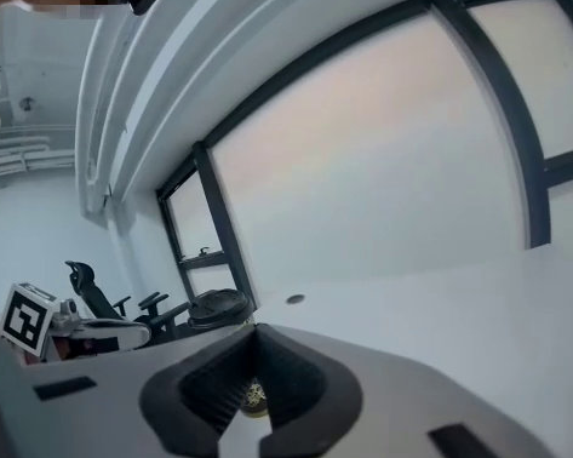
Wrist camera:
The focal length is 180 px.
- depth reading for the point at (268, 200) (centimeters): 114
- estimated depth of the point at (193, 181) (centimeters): 145
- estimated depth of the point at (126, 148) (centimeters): 116
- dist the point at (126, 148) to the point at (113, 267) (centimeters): 186
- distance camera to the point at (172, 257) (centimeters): 180
